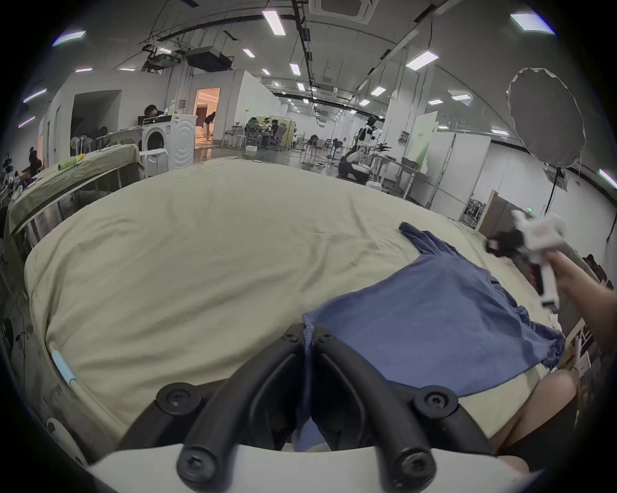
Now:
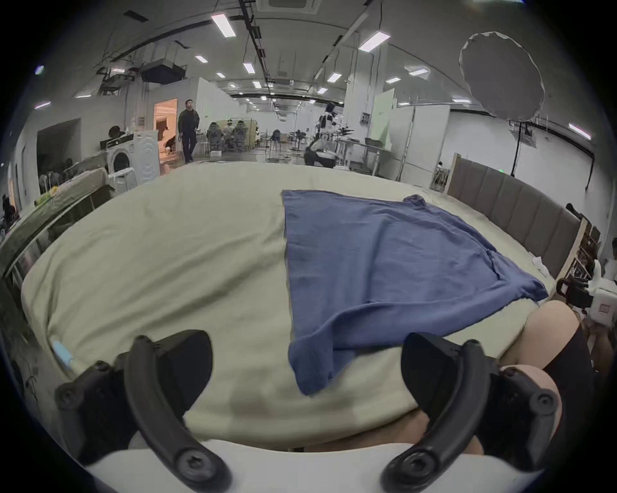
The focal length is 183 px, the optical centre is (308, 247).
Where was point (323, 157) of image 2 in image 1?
[357, 170]
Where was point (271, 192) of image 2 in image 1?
[309, 210]
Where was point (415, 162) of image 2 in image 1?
[449, 190]
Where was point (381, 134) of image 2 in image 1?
[418, 156]
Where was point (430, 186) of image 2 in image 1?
[460, 218]
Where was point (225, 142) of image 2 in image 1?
[262, 139]
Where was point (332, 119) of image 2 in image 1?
[371, 133]
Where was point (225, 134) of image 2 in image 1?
[263, 131]
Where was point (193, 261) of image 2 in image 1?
[217, 295]
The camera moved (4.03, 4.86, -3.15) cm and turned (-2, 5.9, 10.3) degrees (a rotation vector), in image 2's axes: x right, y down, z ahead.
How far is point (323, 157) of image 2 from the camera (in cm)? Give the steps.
Match in image 1: (357, 170)
Lens distortion: too large to triangulate
Depth ≈ 370.9 cm
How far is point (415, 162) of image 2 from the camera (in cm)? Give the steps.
Match in image 1: (449, 190)
Lens distortion: too large to triangulate
Depth ≈ 279.4 cm
